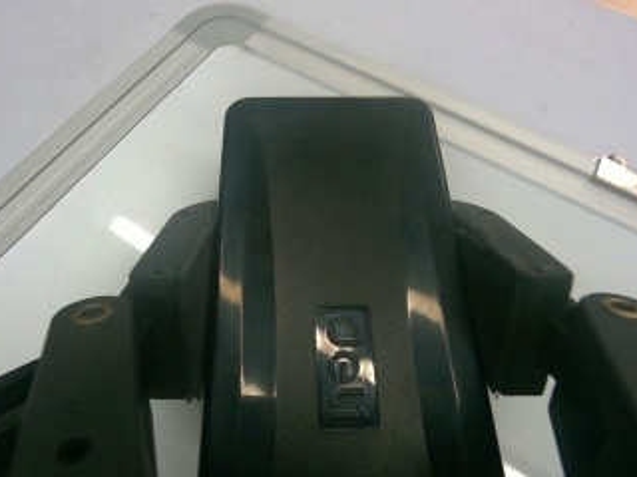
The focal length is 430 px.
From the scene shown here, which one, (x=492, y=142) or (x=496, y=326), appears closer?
(x=496, y=326)

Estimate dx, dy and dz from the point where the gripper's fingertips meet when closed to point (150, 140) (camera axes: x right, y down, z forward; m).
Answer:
(-0.056, -0.037, 0.019)

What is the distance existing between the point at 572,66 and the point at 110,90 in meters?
0.177

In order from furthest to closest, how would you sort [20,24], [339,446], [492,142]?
[20,24], [492,142], [339,446]

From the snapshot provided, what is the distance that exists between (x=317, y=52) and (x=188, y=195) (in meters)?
0.068

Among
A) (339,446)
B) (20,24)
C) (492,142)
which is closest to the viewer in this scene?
(339,446)

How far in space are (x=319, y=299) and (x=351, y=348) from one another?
0.010 meters

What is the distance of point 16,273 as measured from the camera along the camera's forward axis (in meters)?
0.113

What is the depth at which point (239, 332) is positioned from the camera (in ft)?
0.240

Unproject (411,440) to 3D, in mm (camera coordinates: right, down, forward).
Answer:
(14, 31, 66)

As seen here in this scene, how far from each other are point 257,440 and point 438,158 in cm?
6.4

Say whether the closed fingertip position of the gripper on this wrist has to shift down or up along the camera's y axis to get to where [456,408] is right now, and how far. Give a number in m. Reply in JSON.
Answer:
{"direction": "down", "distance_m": 0.021}

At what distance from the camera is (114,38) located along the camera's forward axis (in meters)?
0.165

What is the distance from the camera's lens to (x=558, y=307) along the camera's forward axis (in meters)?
0.071

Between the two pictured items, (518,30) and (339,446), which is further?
(518,30)

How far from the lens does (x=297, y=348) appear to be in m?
0.072

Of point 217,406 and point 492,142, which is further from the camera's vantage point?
point 492,142

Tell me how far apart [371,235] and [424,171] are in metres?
0.019

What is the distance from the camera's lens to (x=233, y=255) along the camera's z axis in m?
0.079

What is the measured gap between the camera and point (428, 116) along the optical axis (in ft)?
0.310

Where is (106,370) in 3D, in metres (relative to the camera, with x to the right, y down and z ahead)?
(-0.027, 0.017, 0.054)

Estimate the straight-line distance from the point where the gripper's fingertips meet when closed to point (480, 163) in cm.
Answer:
5.9

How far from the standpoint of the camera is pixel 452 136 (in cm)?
13.7

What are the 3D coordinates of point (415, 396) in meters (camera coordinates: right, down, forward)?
(0.015, 0.025, 0.069)

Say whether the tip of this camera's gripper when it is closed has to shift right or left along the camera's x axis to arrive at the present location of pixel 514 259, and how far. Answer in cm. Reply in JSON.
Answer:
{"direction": "right", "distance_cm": 2.8}

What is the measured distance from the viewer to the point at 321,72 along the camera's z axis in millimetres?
146

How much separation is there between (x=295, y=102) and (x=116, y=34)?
11.5 centimetres
